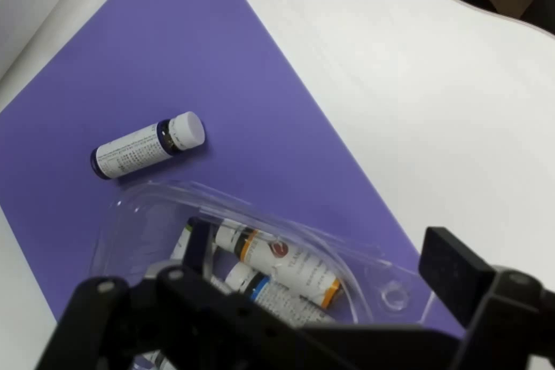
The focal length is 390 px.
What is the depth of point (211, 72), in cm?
26.1
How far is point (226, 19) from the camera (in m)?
0.26
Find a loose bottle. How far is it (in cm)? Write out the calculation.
Pixel: (143, 147)
Edge pixels: (92, 168), (202, 125)
Size in the image = sqrt((202 - 92)^2 + (168 - 125)^2) = 118 px
Physical size: about 8.3 cm
Distance = focal length * physical size / size in the image = 390 * 8.3 / 118 = 27.4 cm
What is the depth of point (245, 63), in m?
0.25
